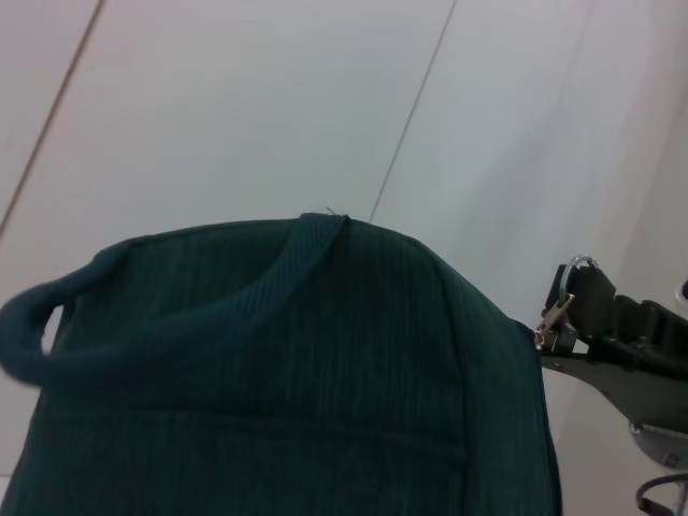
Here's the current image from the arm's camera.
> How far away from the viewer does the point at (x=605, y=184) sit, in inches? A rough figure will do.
53 inches
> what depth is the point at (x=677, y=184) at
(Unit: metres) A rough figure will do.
1.66 metres
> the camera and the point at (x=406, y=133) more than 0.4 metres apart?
Yes
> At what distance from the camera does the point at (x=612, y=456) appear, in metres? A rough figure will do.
1.59 metres
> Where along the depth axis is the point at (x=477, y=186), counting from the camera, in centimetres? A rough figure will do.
91 centimetres
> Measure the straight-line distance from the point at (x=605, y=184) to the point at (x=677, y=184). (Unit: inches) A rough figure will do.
17 inches
